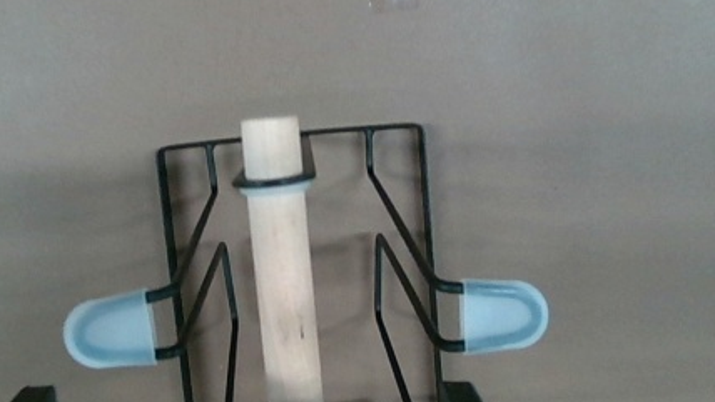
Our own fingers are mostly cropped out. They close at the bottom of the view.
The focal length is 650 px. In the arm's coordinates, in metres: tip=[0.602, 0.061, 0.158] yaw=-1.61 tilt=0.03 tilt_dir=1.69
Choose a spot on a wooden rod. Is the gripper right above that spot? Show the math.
Wooden rod: at (291, 331)
Going straight down, the gripper lands at: (251, 396)
Gap right in the picture ≈ 0.011 m
Gap up in the picture ≈ 0.020 m
Picture right, in the arm's axes = (cos(yaw), sin(yaw)) = (cos(-1.61), sin(-1.61)) = (-0.039, -0.999)
Picture up, in the arm's axes = (-sin(yaw), cos(yaw)) = (0.999, -0.039)
Move = gap right * picture right + gap up * picture up = 0.011 * (-0.039, -0.999) + 0.020 * (0.999, -0.039) = (0.020, -0.012) m
New position = tip + move = (0.602, 0.061) + (0.020, -0.012) = (0.622, 0.049) m
Distance to move = sqrt(0.020^2 + (-0.012)^2) = 0.023 m
Lined up (within 0.02 m)? 0.023 >= 0.02, so no
